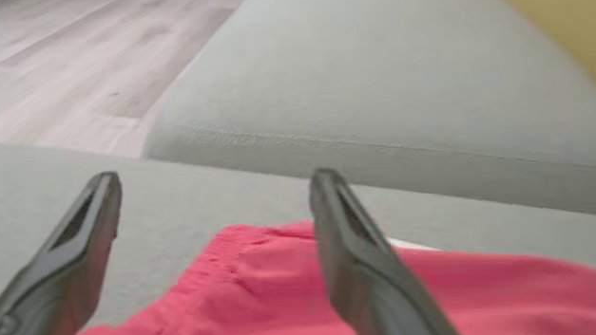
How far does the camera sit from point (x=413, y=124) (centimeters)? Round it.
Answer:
About 52 cm.
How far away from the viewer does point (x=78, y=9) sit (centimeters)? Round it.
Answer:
About 225 cm.
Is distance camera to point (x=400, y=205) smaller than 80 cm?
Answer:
Yes.
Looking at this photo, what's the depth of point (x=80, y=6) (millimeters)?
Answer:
About 2285 mm.
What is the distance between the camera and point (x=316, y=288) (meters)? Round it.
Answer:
About 0.22 m.
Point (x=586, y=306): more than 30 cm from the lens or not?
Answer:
No.
